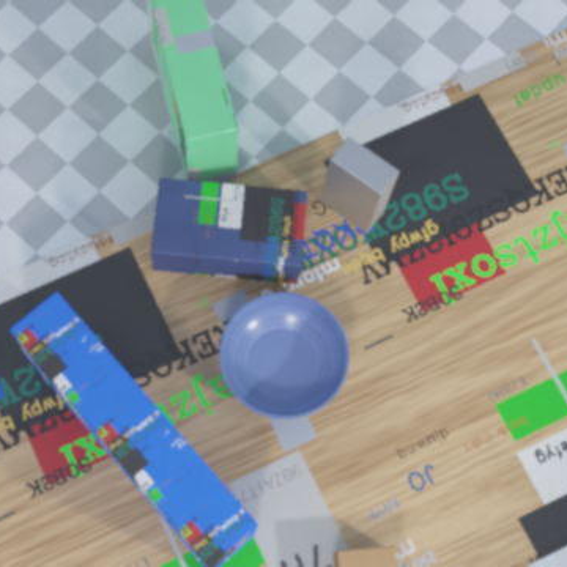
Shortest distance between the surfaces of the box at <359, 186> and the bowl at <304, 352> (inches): 2.7
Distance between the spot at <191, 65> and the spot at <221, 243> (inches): 4.6
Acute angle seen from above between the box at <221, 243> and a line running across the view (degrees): 4
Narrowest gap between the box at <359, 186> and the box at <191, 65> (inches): 2.4
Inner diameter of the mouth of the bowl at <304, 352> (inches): 3.2
